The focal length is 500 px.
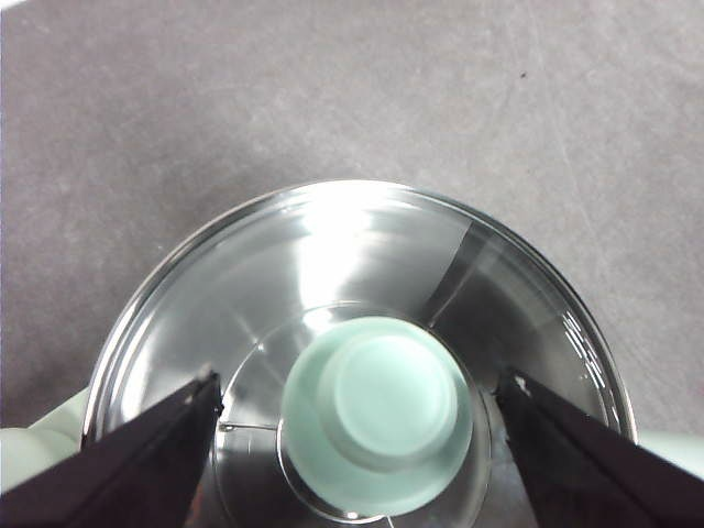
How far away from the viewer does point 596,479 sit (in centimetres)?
7.9

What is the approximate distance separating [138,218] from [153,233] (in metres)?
0.015

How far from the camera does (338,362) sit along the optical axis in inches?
4.43

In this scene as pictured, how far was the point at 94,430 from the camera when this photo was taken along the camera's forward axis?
0.455ft

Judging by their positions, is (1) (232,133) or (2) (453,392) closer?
(2) (453,392)

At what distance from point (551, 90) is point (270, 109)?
0.717 ft

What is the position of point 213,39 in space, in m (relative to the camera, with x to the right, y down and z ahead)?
(-0.112, -0.173, 0.385)

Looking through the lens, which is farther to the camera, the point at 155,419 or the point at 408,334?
the point at 408,334

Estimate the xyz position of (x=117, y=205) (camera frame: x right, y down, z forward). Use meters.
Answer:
(-0.157, -0.038, 0.324)

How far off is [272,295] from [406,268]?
5.1 centimetres

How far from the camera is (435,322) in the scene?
0.661ft

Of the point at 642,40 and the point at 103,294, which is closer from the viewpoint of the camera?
the point at 103,294

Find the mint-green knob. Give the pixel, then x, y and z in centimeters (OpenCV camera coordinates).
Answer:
(380, 406), at (0.4, 3.1, 10.8)

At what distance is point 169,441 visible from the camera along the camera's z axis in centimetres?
9.6

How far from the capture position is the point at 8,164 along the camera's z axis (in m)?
0.330

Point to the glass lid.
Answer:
(331, 253)

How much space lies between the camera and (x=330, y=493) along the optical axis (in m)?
0.119

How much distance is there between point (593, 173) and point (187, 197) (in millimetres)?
287

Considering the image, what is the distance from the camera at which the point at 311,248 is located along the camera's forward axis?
178 millimetres
